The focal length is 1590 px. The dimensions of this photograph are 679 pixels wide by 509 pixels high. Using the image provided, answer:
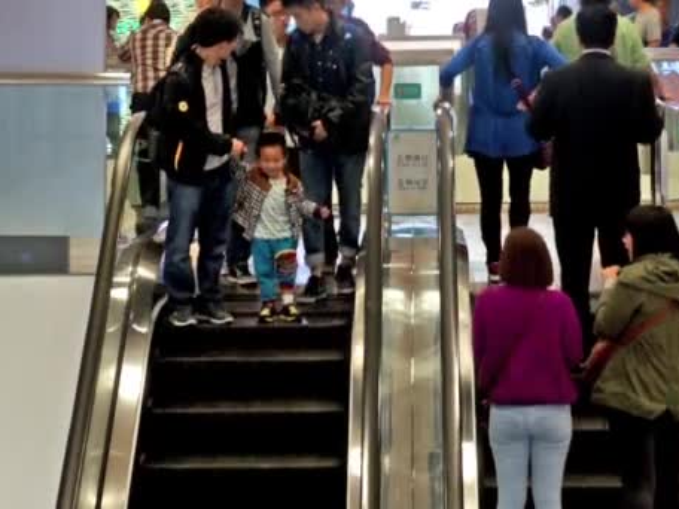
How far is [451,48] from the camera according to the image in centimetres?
1344

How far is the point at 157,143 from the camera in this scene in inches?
280

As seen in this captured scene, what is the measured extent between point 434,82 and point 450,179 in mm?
5378

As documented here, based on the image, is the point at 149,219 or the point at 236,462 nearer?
the point at 236,462

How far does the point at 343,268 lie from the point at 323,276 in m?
0.11

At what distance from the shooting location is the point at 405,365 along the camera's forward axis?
7.23m

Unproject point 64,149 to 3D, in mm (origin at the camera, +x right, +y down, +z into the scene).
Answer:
(-1482, -566, 8543)

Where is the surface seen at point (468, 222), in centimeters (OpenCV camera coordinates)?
(100, -25, 1239)

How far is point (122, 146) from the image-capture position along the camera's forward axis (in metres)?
7.09

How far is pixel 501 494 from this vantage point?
570 cm

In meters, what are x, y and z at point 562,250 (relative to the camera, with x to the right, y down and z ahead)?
(0.97, -0.02, 6.95)

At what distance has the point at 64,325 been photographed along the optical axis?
856cm

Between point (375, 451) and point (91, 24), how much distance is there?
12.5ft

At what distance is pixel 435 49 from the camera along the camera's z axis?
13.0 meters

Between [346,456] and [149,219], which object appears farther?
[149,219]

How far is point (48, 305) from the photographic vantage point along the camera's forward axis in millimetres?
8541

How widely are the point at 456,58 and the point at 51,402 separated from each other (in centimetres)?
289

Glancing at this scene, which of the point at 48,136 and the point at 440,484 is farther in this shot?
the point at 48,136

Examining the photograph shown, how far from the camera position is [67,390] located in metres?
8.62

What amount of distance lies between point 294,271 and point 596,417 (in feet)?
5.08

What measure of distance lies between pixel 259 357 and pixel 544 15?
565 inches
